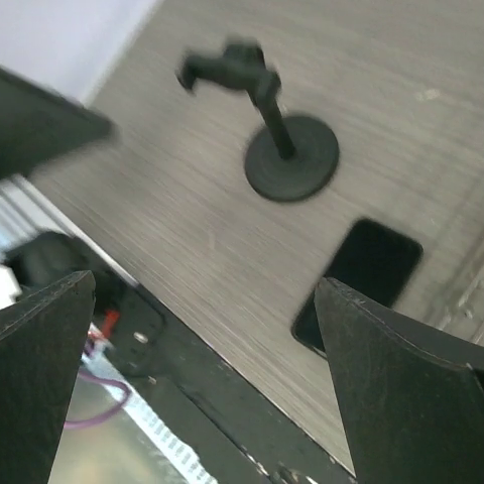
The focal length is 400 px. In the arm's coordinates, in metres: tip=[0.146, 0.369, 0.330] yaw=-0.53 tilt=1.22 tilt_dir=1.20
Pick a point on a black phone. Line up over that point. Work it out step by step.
Black phone: at (375, 261)
Spot straight below the gripper: (324, 340)
Gap right in the picture: about 0.059 m
Gap up in the picture: about 0.077 m
Picture right, in the arm's axes = (cos(yaw), sin(yaw)) = (cos(-0.53), sin(-0.53)) = (0.863, -0.506)
Picture up, in the arm's axes = (-sin(yaw), cos(yaw)) = (0.506, 0.863)
Move = gap right * picture right + gap up * picture up = 0.059 * (0.863, -0.506) + 0.077 * (0.506, 0.863) = (0.090, 0.037) m
New position = tip + move = (0.146, 0.369) + (0.090, 0.037) = (0.236, 0.406) m
Distance to move = sqrt(0.090^2 + 0.037^2) = 0.097 m
Lined up before moving (within 0.02 m)? 0.097 >= 0.02, so no
